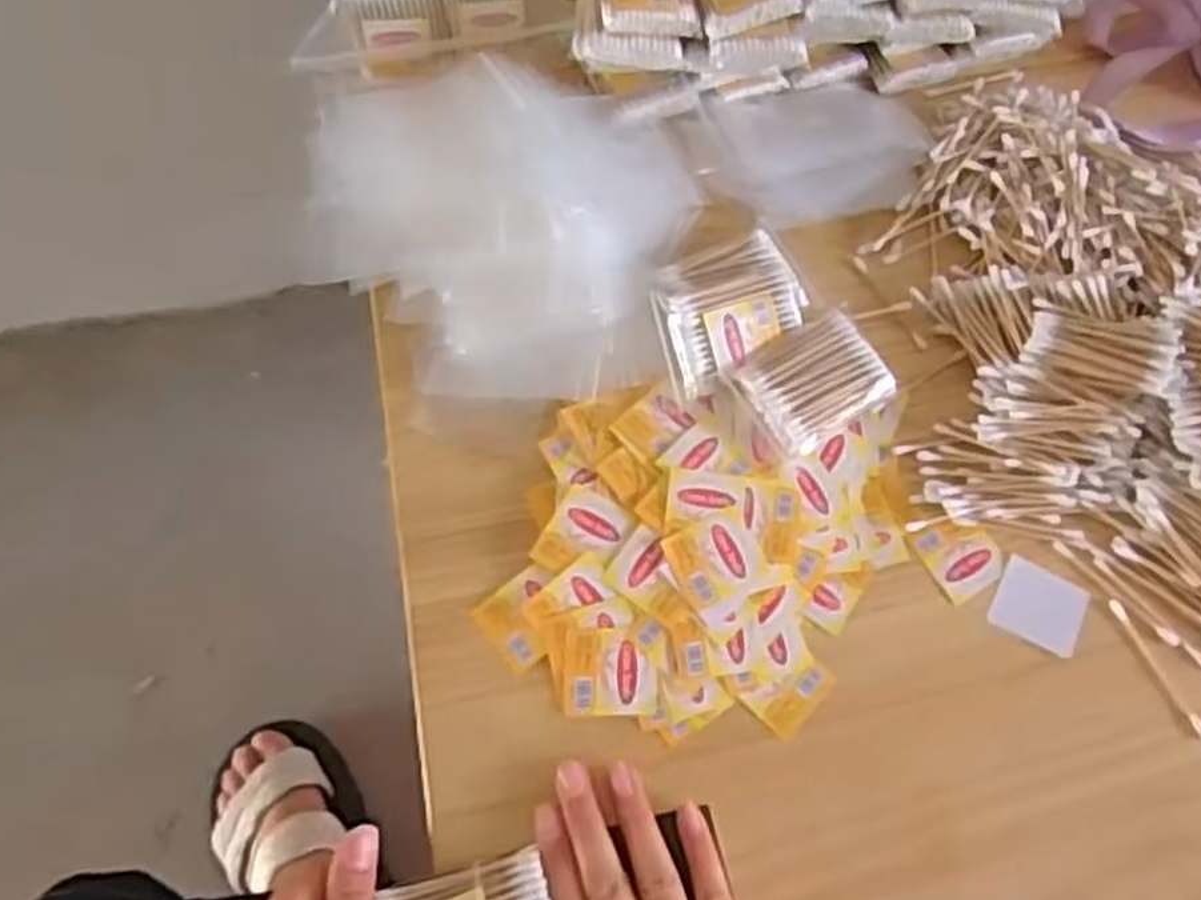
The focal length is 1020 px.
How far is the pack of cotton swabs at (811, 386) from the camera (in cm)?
54.2
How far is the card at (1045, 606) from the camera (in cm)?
50.9
